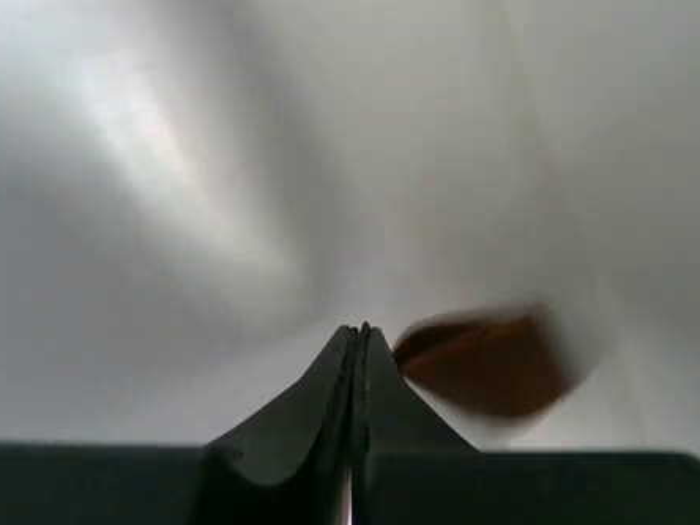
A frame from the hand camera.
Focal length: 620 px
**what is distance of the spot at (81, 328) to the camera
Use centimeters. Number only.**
13.3

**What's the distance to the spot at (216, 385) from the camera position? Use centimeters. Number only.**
15.0

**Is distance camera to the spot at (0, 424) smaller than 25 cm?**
Yep

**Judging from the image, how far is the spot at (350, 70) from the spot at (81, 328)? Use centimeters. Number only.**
8.2

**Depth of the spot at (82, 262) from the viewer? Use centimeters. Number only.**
12.9

